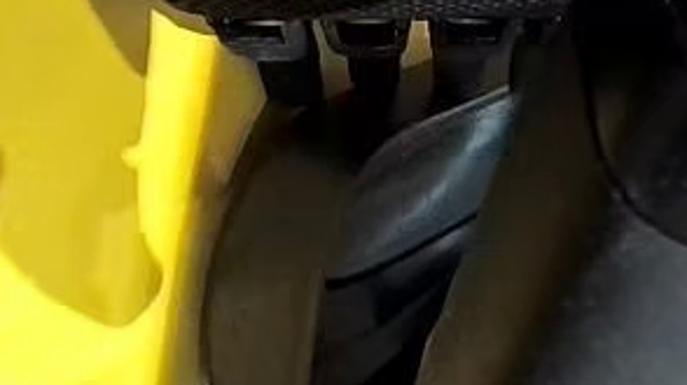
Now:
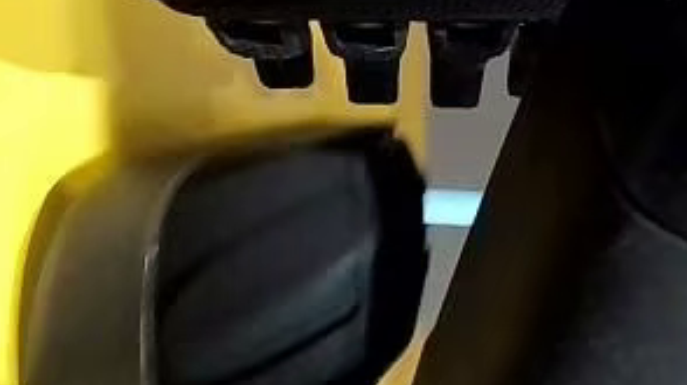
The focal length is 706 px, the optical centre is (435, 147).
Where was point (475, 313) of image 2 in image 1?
on the gripper
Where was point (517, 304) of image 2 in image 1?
on the gripper
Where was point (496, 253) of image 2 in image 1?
on the gripper
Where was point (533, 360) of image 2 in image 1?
on the gripper
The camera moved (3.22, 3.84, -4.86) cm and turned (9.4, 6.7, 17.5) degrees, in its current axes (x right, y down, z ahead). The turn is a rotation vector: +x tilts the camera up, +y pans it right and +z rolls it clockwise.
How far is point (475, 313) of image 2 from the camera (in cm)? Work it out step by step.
Same point in image 1: it moves with the camera, so can't triangulate
Depth ≈ 7.0 cm
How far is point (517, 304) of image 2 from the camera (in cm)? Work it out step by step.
Same point in image 1: it moves with the camera, so can't triangulate
Depth ≈ 6.5 cm
